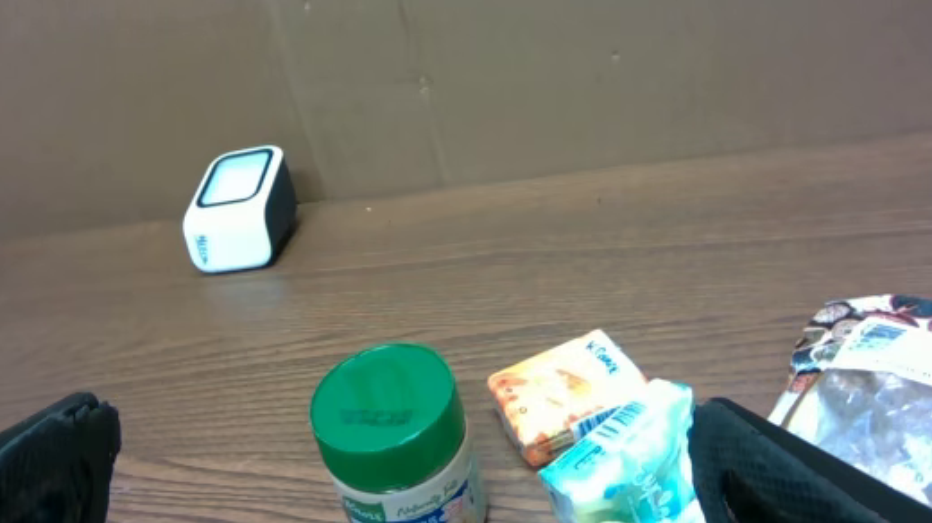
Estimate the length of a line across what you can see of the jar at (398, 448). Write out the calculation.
Real size: about 6.1 cm
Edges: (326, 467), (466, 431)
Size in pixels = sqrt((466 - 326)^2 + (467 - 431)^2) = 145 px
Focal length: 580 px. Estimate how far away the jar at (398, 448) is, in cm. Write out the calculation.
Depth = focal length * real size / size in pixels = 580 * 6.1 / 145 = 24.4 cm
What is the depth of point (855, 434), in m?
0.22
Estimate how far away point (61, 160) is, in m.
0.79
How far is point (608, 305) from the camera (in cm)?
40.4
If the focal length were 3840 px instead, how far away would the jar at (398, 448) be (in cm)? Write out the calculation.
Depth = focal length * real size / size in pixels = 3840 * 6.1 / 145 = 161.5 cm
